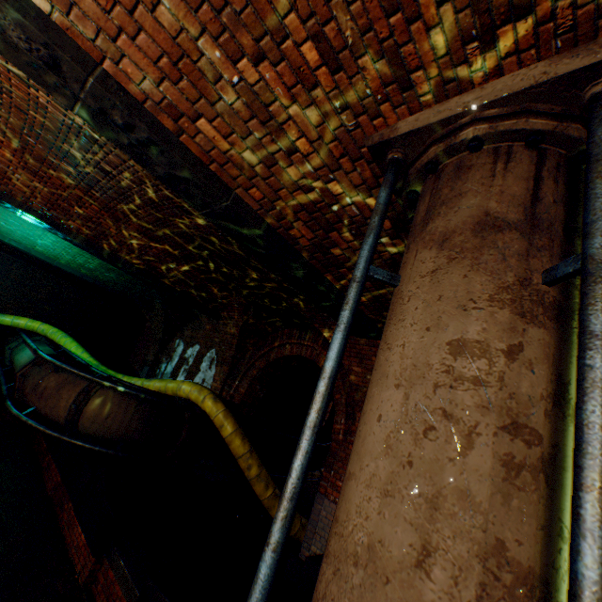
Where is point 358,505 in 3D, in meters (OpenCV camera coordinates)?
(0.26, 0.92, 1.36)

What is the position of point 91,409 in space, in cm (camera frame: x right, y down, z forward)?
(-391, 203, 562)

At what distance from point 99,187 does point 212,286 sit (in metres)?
3.05

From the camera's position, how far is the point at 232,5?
1.71 meters

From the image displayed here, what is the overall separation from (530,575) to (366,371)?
4.63 metres

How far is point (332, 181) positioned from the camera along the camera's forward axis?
2645 millimetres

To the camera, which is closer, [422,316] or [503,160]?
[422,316]

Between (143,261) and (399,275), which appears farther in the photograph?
(143,261)

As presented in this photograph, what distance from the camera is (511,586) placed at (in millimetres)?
1029

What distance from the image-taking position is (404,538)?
1160 millimetres

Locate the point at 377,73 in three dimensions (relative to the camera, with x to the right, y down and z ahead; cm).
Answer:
(47, -140, 185)

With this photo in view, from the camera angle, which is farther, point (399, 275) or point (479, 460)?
point (399, 275)

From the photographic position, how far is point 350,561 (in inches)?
49.9

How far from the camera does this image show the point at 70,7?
1.85 meters

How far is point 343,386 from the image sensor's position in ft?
20.9

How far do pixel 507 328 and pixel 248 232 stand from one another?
2.61 m

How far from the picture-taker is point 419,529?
1.15 meters

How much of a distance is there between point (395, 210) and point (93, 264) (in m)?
10.1

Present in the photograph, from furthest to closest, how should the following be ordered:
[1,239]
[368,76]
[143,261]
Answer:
1. [1,239]
2. [143,261]
3. [368,76]

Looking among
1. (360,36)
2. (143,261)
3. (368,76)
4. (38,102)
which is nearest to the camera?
(360,36)

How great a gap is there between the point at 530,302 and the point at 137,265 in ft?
24.1

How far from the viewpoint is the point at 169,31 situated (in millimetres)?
1871

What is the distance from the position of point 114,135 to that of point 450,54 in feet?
8.41
